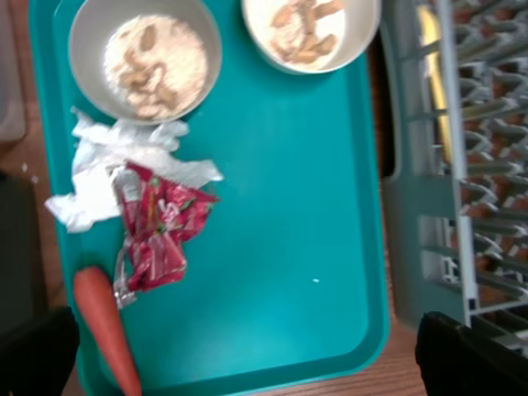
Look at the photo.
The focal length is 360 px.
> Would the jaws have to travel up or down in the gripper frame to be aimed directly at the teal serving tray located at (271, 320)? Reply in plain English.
In gripper coordinates, pointing straight at the teal serving tray located at (271, 320) requires the gripper to move down.
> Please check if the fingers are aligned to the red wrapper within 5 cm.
no
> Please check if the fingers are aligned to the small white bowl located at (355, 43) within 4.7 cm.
no
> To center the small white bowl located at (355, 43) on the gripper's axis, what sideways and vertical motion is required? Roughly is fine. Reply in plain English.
To line the gripper up with the small white bowl located at (355, 43) in its own frame, it should move 10 cm right and 6 cm up.
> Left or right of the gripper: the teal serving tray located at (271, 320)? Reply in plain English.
Aligning the TCP with the teal serving tray requires a shift to the right.
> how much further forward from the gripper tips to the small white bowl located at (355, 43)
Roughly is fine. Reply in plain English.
The gripper's remaining advance to be level with the small white bowl located at (355, 43) is 29 cm.
